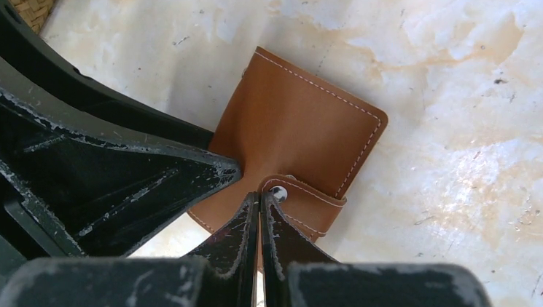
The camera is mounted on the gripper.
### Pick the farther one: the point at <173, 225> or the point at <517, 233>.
The point at <173, 225>

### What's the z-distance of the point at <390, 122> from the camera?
16 cm

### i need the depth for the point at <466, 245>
15 cm

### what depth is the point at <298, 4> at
17 cm

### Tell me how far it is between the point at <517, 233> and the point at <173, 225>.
20 cm

